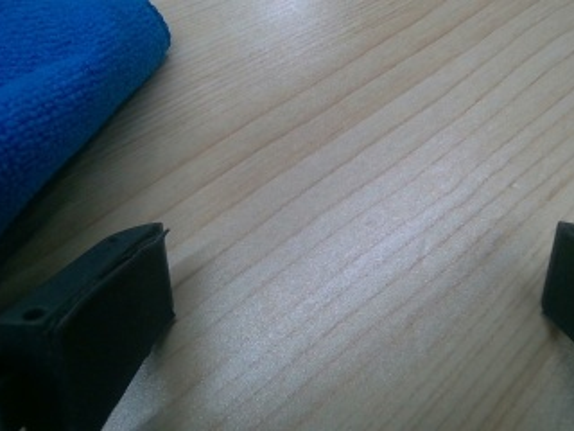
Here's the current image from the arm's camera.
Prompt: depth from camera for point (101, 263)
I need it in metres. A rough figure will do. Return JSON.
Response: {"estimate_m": 0.07}

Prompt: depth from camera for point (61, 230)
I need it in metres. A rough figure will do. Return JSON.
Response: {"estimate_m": 0.11}

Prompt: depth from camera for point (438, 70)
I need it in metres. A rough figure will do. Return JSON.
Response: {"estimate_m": 0.13}

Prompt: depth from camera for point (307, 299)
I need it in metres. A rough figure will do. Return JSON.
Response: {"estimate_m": 0.10}

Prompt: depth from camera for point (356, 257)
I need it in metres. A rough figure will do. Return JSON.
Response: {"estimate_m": 0.10}

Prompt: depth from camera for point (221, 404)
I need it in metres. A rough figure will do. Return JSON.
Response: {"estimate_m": 0.09}

